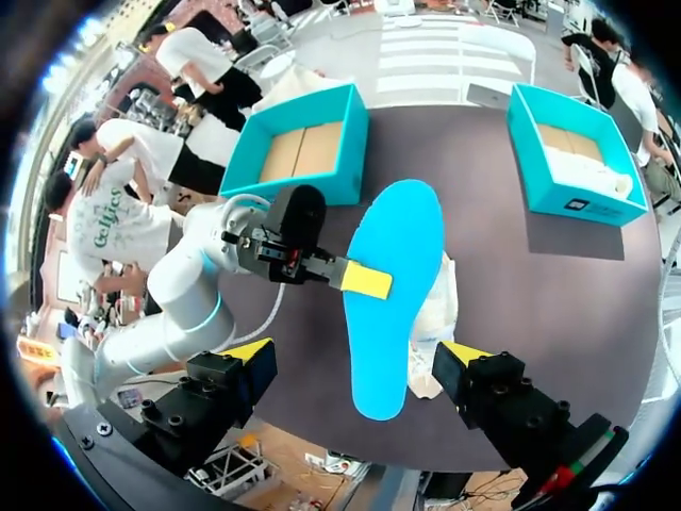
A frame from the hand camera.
Question: I want to know how far pixel 424,98 is from the camera. Report lengths in mm.
Answer: 1395 mm

Question: Pixel 311,242 or pixel 424,413, which one's closer?
Answer: pixel 311,242

Question: Estimate the camera's range to pixel 331,404. Report lengths in mm.
Answer: 463 mm

Question: How far back from the lens is pixel 380,135? Report lengths in mm.
Answer: 542 mm

Question: I want the one farther from the camera, pixel 412,347 or pixel 236,223.
Answer: pixel 412,347

